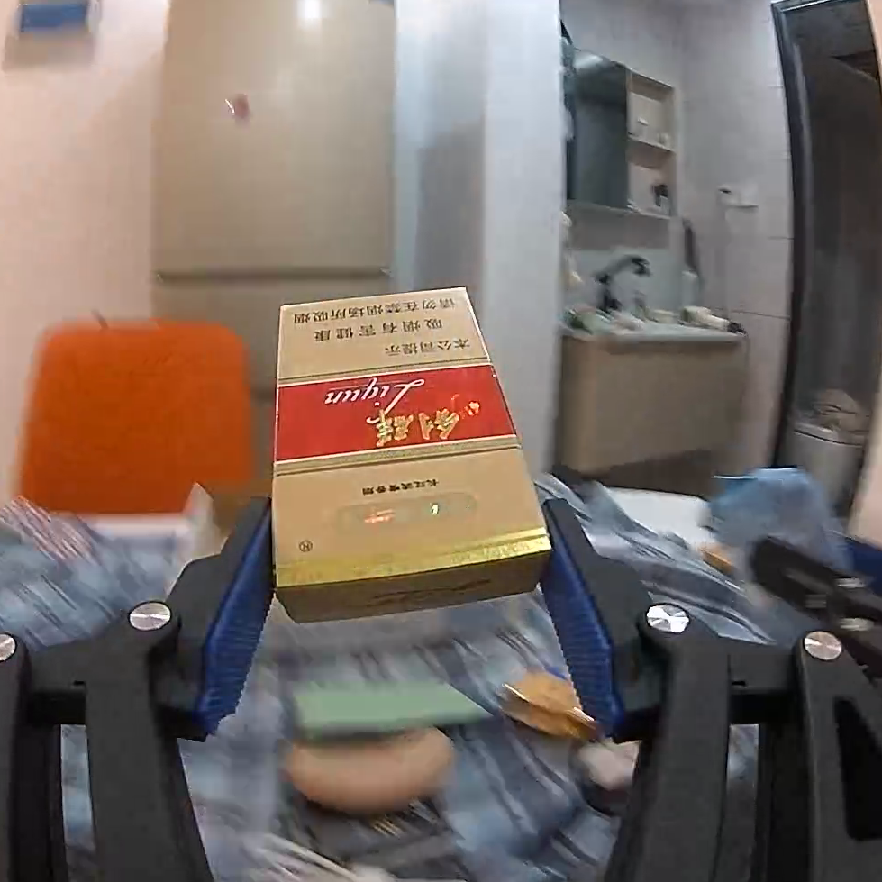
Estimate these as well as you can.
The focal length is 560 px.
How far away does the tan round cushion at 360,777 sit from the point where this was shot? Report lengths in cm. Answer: 19.4 centimetres.
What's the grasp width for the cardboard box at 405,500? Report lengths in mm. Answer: 54 millimetres.
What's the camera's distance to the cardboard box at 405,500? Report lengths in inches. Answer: 4.4 inches.
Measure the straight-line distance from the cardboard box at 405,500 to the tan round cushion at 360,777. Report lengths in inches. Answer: 6.9 inches.
